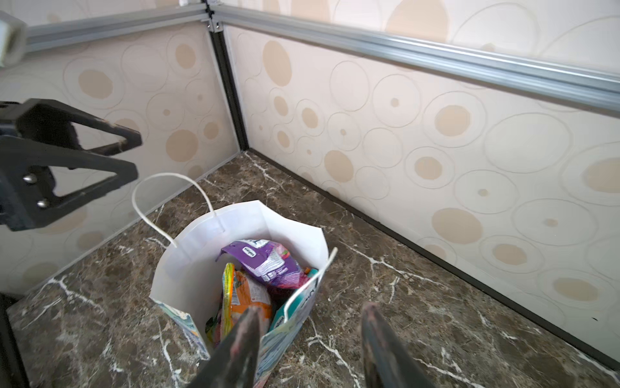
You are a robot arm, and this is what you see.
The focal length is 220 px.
- What's the distance to the orange pouch located at (248, 296) from the camera position?
a: 51.2 cm b: 21.6 cm c: 33.2 cm
- c
- What's the distance to the purple pouch located at (265, 258) from the camera position?
a: 31.8 cm b: 53.4 cm c: 89.8 cm
- a
- Determine the left-right offset of the orange pouch located at (248, 296) from the fingertips.
a: right: 9.4 cm b: left: 9.4 cm
- b
- From the wrist camera view, is the purple pouch located at (265, 258) on the gripper's left side?
a: No b: Yes
- b
